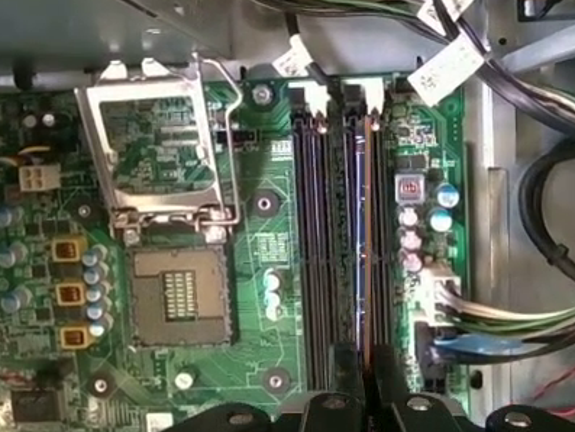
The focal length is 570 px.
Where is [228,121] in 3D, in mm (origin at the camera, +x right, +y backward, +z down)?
(-22, -211, -35)

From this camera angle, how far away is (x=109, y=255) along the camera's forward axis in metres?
0.244

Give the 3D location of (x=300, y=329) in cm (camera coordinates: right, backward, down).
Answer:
(0.6, -24.1, 4.7)

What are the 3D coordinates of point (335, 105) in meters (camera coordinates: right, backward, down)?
(0.019, -0.218, -0.043)

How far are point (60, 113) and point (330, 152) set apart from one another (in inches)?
4.38

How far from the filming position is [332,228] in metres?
0.227

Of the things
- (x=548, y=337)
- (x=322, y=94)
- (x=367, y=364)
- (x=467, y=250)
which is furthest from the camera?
(x=467, y=250)

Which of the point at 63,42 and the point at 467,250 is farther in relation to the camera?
the point at 467,250

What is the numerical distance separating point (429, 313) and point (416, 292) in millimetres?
11

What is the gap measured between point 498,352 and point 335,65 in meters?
0.128

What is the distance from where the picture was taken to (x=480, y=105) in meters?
0.224

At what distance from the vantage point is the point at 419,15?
0.192 m

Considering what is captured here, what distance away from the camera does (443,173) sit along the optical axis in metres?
0.223

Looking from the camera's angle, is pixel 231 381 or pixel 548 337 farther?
pixel 231 381

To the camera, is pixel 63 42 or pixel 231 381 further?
pixel 231 381

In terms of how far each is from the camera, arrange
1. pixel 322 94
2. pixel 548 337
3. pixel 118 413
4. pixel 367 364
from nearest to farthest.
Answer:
1. pixel 367 364
2. pixel 548 337
3. pixel 322 94
4. pixel 118 413

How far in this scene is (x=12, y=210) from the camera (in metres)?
0.239

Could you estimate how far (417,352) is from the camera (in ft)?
0.739

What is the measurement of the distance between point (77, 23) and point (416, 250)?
143mm

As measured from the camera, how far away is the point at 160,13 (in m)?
0.148

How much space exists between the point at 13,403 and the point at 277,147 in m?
0.159

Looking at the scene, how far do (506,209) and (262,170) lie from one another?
4.03 inches

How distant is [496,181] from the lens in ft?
0.758
